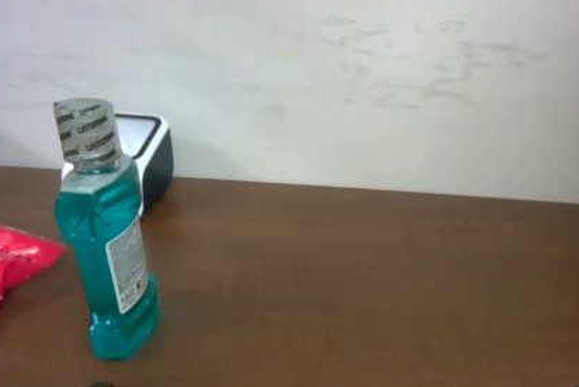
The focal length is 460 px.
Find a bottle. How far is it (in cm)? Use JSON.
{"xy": [99, 199], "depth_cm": 27.2}
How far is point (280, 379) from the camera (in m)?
0.323
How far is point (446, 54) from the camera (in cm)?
55.0
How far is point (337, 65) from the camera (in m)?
0.559
